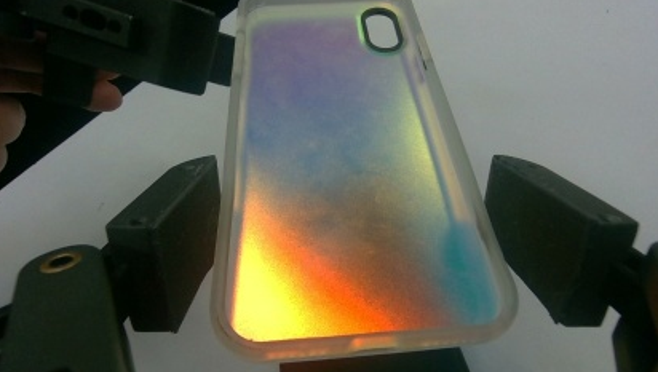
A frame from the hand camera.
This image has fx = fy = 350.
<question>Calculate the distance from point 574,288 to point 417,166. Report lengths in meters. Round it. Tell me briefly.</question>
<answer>The segment joining point 574,288 and point 417,166 has a length of 0.05 meters.</answer>
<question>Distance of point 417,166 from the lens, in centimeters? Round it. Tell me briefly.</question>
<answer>In this image, the depth of point 417,166 is roughly 10 centimeters.</answer>
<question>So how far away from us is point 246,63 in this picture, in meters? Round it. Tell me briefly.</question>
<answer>Relative to the camera, point 246,63 sits at a depth of 0.13 meters.</answer>
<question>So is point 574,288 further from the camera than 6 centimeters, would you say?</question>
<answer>yes</answer>
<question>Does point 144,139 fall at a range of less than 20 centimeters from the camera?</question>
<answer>no</answer>
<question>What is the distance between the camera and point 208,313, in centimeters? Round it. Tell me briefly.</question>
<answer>The camera is separated from point 208,313 by 19 centimeters.</answer>
